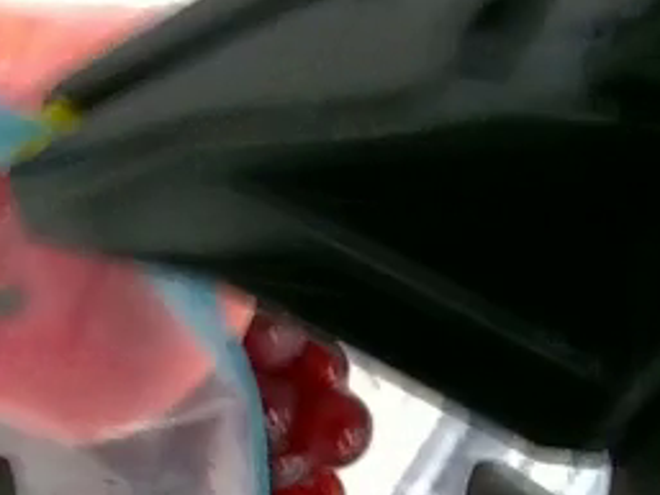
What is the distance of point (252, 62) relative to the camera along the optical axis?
99 millimetres

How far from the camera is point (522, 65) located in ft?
0.238

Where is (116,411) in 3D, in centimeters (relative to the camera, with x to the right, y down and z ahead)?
(-3.5, 2.7, 16.0)

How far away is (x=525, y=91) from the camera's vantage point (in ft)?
0.242

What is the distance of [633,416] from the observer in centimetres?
10.7

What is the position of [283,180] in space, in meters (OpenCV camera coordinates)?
(-0.005, -0.007, 0.106)

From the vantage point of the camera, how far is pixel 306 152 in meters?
0.101

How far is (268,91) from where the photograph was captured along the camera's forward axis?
0.096 meters

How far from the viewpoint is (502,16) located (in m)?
0.075

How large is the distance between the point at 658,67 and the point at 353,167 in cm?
4.1

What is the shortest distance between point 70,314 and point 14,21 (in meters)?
0.046

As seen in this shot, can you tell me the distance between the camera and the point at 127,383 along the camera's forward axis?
15.8 centimetres

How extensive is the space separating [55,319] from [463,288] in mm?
74

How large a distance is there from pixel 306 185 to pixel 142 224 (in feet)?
0.086

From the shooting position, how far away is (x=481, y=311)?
10.8 cm

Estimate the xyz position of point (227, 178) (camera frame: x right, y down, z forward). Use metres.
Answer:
(-0.011, -0.007, 0.108)
